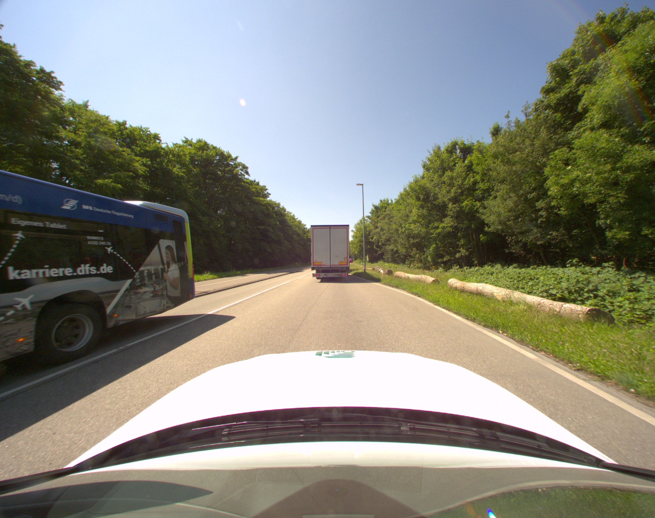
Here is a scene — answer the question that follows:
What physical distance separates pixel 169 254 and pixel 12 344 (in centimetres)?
333

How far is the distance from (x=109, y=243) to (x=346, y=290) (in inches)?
340

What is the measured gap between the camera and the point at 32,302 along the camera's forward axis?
3.58 meters

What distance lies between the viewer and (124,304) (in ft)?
16.6

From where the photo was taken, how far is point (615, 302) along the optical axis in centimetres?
553

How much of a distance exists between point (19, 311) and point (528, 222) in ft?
55.5

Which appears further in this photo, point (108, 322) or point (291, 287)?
point (291, 287)

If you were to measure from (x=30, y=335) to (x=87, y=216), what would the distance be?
81.2 inches

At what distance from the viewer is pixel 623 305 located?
519cm

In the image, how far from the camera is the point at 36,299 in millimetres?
3611

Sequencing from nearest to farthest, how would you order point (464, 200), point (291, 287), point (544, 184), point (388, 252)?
point (544, 184)
point (291, 287)
point (464, 200)
point (388, 252)

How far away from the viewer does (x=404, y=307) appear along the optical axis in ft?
24.2

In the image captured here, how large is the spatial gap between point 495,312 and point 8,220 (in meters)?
10.2

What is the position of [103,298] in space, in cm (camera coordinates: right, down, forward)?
(-441, 77, 474)

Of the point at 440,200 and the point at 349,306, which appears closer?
the point at 349,306

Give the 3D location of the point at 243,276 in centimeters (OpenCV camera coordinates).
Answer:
(-901, 188, 2501)

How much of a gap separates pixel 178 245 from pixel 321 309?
14.5 feet

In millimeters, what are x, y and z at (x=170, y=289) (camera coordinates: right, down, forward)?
(-4197, 818, 6380)

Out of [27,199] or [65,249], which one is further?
[65,249]

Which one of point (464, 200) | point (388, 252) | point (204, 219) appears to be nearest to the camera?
point (464, 200)

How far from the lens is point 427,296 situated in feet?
28.8

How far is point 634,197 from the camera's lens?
6.71 metres

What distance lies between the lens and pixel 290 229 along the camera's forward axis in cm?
6452
